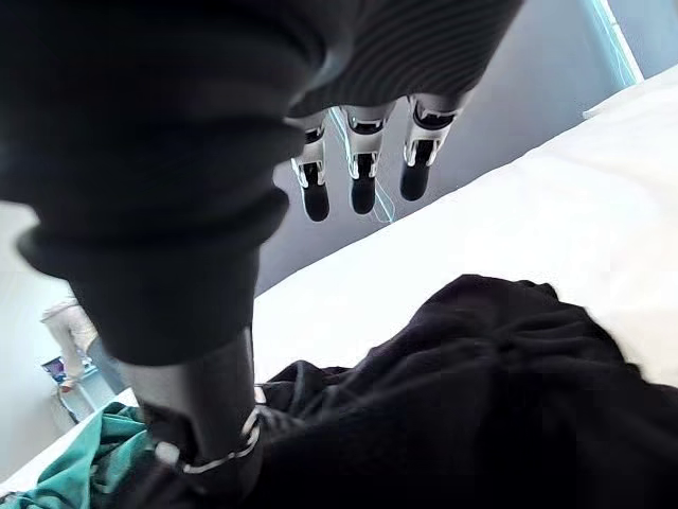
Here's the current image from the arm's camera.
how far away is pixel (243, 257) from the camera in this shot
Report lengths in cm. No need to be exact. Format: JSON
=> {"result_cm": 6}
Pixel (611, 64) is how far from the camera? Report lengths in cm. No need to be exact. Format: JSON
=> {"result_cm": 91}
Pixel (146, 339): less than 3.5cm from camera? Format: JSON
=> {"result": false}
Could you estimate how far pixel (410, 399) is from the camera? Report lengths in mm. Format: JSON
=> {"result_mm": 118}
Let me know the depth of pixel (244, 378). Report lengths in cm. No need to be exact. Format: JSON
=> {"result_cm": 8}
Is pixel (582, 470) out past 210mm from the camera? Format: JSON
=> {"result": false}
